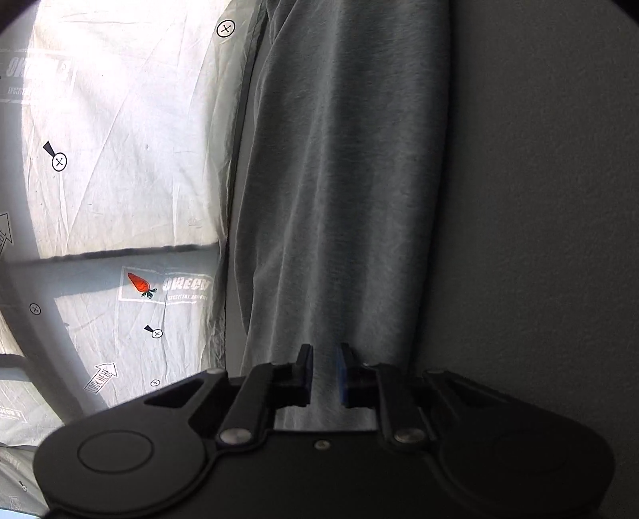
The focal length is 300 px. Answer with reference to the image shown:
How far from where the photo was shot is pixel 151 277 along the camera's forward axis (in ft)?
1.543

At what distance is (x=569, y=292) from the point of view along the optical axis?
0.063 meters

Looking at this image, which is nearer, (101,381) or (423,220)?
(423,220)

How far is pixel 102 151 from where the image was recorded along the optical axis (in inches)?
11.96

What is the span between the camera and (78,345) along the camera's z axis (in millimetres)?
455

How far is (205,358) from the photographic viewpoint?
2.249 feet

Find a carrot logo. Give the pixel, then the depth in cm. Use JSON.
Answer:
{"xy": [138, 282], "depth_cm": 46.5}

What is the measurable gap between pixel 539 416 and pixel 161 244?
1.681 feet

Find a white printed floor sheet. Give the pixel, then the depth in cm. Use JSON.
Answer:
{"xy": [132, 132], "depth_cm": 31.4}

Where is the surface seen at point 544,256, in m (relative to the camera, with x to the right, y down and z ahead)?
(0.063, -0.006, 0.070)

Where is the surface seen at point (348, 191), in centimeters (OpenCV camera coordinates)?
(1.0, -4.1, 13.7)

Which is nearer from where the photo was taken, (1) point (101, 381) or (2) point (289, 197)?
(2) point (289, 197)

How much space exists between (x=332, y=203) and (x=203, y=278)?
46.2cm

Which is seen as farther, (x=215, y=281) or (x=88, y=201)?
(x=215, y=281)

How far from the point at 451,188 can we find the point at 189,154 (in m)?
0.409

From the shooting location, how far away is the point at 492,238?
3.41 inches

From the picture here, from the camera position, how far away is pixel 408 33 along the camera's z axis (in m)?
0.091

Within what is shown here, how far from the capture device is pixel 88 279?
0.400m

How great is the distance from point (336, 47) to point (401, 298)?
0.425 ft
